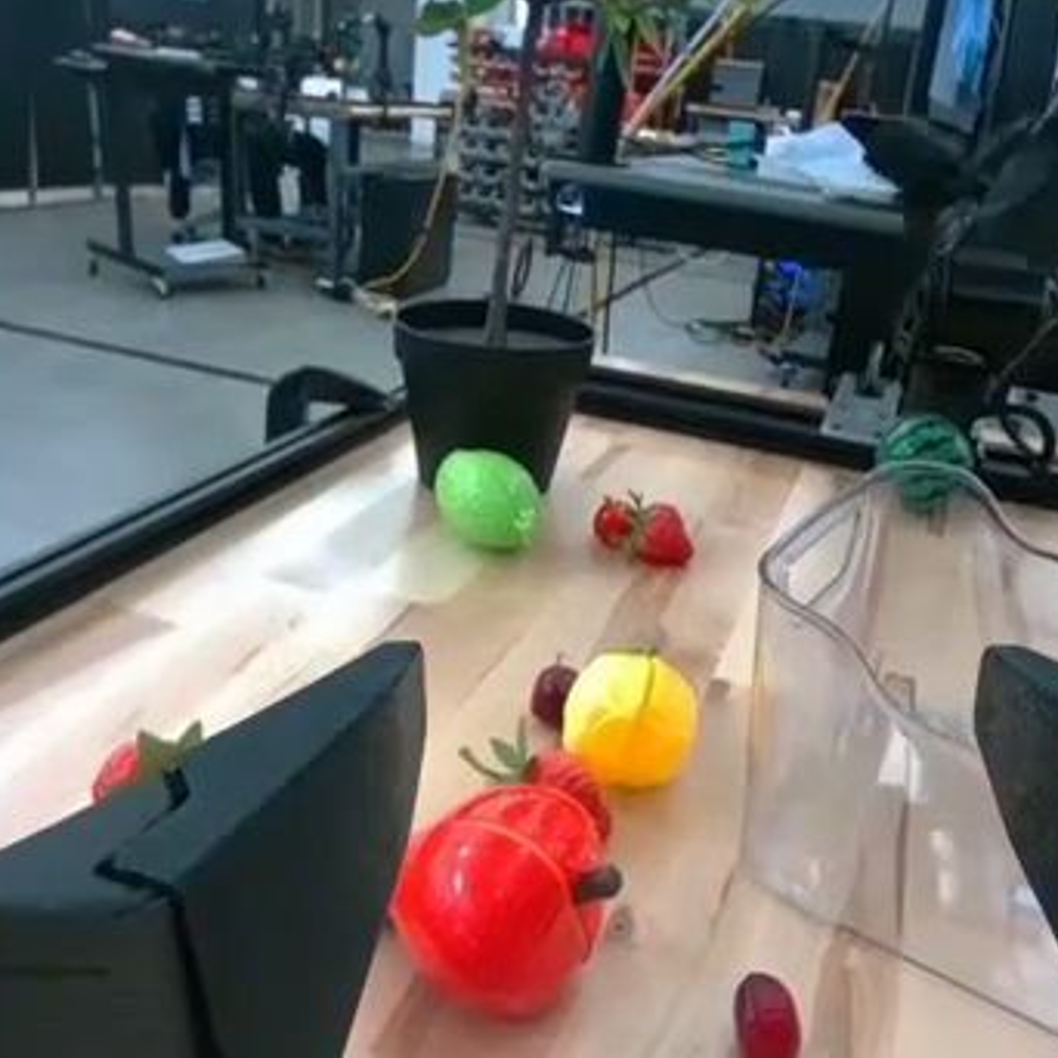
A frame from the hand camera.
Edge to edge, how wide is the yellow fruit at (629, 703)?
4.8 centimetres.
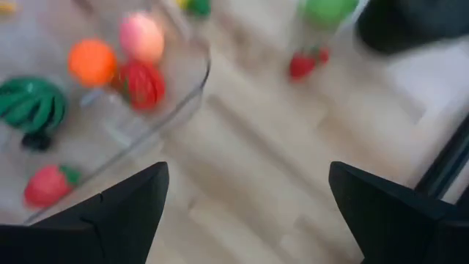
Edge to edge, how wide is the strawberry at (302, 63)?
2.6 centimetres.
